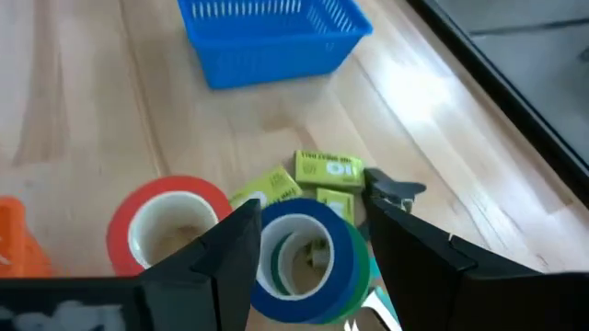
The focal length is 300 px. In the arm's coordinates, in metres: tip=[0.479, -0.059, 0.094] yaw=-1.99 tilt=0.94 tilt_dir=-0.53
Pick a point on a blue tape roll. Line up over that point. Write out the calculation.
Blue tape roll: pixel (304, 216)
Spot straight below the gripper: (288, 275)
Gap right in the image ≈ 0.002 m
Gap up in the image ≈ 0.018 m
Image right, in the arm's axes = (cos(yaw), sin(yaw)) = (cos(-1.99), sin(-1.99)) = (-0.407, -0.913)
Image up, in the arm's axes = (-sin(yaw), cos(yaw)) = (0.913, -0.407)
Move = gap right × image right + gap up × image up = 0.002 × (-0.407, -0.913) + 0.018 × (0.913, -0.407) = (0.016, -0.009) m
New position = tip + move = (0.479, -0.059) + (0.016, -0.009) = (0.495, -0.068) m
Length of the move = √(0.016² + (-0.009)²) = 0.018 m
Already lined up (within 0.02 m)? 0.018 < 0.02, so yes
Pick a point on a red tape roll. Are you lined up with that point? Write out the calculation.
Red tape roll: pixel (189, 184)
Spot straight below the gripper: (288, 275)
Gap right in the image ≈ -0.062 m
Gap up in the image ≈ 0.035 m
Image right, in the arm's axes = (cos(yaw), sin(yaw)) = (cos(-1.99), sin(-1.99)) = (-0.407, -0.913)
Image up, in the arm's axes = (-sin(yaw), cos(yaw)) = (0.913, -0.407)
Move = gap right × image right + gap up × image up = -0.062 × (-0.407, -0.913) + 0.035 × (0.913, -0.407) = (0.057, 0.042) m
New position = tip + move = (0.479, -0.059) + (0.057, 0.042) = (0.536, -0.017) m
Length of the move = √(0.057² + 0.042²) = 0.071 m
Lined up (within 0.02 m)? 0.071 ≥ 0.02, so no
